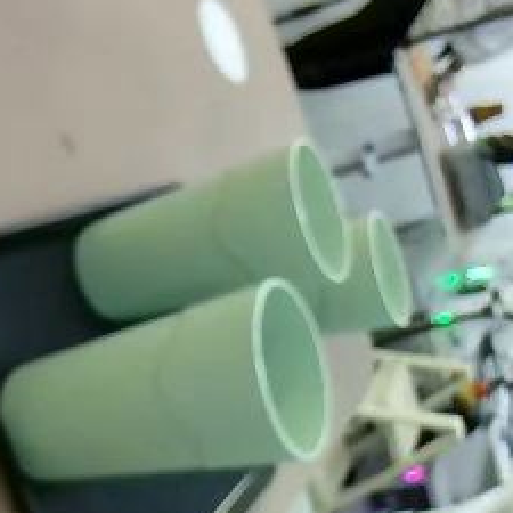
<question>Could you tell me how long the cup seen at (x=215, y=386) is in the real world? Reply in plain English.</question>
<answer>End to end, the cup seen at (x=215, y=386) spans about 17.0 cm.</answer>
